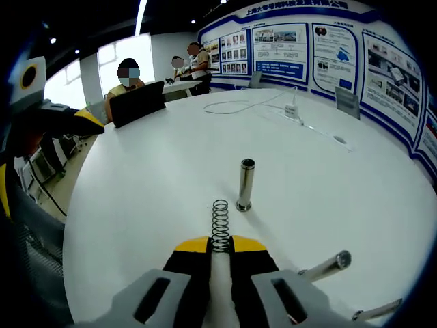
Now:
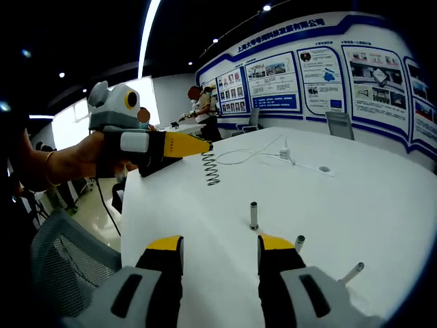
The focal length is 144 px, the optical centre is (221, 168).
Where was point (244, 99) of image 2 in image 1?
[246, 61]
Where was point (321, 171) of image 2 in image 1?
[336, 141]
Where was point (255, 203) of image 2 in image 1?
[250, 163]
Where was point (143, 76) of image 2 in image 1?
[141, 33]
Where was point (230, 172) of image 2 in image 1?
[220, 122]
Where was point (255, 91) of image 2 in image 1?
[259, 55]
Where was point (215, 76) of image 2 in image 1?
[218, 36]
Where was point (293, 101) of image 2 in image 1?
[300, 71]
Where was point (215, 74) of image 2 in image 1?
[219, 34]
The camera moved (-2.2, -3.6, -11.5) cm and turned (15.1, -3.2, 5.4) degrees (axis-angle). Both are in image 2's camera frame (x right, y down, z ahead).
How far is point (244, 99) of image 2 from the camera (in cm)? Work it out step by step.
Match in image 1: (246, 61)
Lens distortion: too large to triangulate
Estimated depth ≈ 292.5 cm
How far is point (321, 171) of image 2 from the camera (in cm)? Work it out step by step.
Match in image 1: (336, 141)
Lens distortion: too large to triangulate
Estimated depth ≈ 38.5 cm
